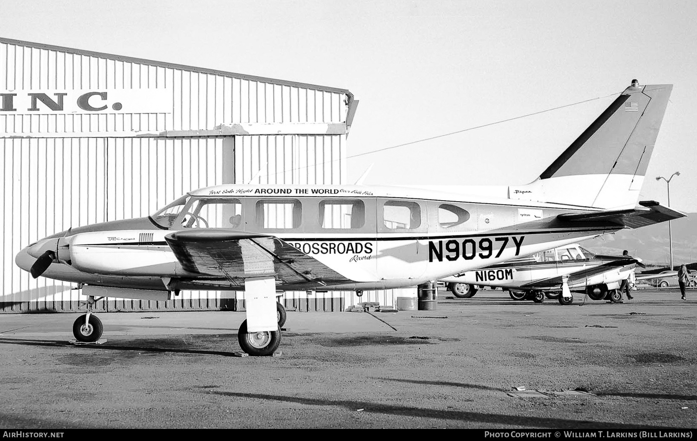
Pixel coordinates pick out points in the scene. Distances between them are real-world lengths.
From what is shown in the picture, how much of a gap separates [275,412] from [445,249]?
5.90 m

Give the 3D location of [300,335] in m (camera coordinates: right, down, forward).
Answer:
(-0.91, 2.20, 11.98)

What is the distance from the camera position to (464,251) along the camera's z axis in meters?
10.7

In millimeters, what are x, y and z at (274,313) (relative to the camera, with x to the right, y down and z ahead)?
(-1079, 1360, 9117)

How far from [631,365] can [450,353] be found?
8.04ft

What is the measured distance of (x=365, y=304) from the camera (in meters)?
18.8

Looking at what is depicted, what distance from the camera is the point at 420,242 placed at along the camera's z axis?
10625mm

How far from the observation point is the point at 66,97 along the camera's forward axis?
18641 millimetres

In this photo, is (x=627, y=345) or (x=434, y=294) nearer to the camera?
(x=627, y=345)

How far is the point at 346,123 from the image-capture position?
19.0 meters

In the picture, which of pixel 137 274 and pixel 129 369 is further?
pixel 137 274

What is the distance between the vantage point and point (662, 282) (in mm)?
59094

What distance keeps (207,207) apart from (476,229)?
4578 mm

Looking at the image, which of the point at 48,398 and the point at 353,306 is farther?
the point at 353,306

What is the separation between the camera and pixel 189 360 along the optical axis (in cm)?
862

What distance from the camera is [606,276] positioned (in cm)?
2470

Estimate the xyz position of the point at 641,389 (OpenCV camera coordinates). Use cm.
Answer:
(302, 174, 645)

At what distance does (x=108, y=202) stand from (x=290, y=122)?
19.2 feet

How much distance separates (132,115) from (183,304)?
5.87 m

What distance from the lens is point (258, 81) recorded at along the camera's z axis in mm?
18766

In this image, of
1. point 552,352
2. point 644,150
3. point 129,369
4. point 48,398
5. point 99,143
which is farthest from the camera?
point 99,143

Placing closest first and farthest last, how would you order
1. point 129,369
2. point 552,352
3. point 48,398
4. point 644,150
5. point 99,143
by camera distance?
point 48,398 < point 129,369 < point 552,352 < point 644,150 < point 99,143

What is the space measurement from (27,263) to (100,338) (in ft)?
5.90
